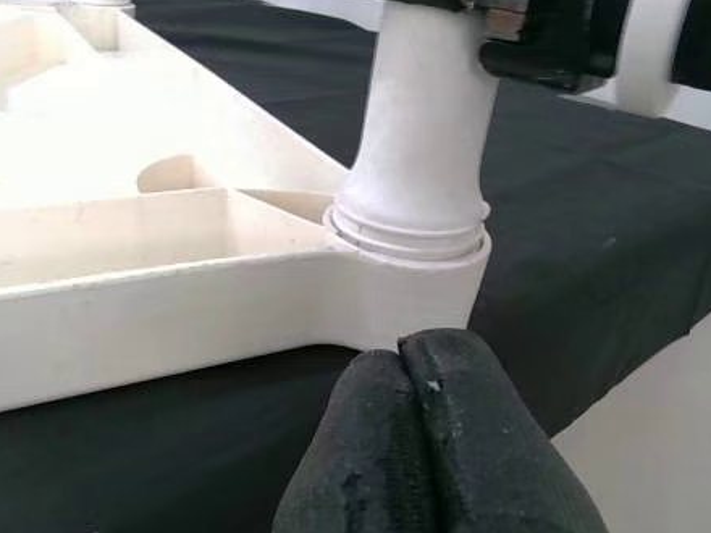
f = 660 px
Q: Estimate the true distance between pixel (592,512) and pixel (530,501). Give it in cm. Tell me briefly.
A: Estimated: 0.7 centimeters.
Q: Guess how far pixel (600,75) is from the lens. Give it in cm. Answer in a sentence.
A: The depth is 15.5 centimeters.
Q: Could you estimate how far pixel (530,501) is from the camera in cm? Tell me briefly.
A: Approximately 6.0 centimeters.
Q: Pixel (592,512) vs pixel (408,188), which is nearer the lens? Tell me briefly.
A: Looks like pixel (592,512).
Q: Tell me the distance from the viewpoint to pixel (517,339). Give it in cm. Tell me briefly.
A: 27.1 centimeters or so.
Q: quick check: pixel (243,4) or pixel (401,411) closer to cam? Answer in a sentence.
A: Pixel (401,411) is closest.
